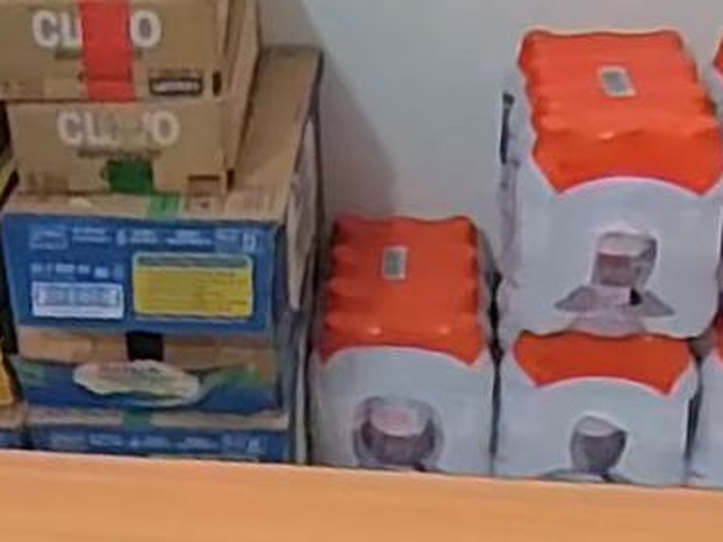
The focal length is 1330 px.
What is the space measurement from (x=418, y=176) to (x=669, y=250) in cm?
38.8

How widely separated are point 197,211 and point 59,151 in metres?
0.150

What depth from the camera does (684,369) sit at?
147.9 centimetres

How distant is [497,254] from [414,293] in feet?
0.665

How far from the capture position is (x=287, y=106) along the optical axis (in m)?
1.451

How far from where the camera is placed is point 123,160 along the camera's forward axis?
126.6 centimetres

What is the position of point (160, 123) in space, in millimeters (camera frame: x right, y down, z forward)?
(-190, -139, 1247)

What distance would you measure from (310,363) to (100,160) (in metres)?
0.365

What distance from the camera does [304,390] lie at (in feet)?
4.915

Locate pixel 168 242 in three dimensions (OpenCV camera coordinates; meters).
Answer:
(-0.183, -0.027, 1.247)

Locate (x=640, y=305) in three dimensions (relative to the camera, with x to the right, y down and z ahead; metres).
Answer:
(0.287, 0.036, 1.432)

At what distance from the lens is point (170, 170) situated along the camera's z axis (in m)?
1.268

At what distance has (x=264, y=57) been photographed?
1528mm

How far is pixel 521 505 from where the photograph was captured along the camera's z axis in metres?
0.504

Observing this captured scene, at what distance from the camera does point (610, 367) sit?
1477 millimetres

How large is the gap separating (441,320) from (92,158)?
0.435 metres

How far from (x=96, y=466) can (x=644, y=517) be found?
0.691 feet

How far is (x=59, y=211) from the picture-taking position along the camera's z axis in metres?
1.289
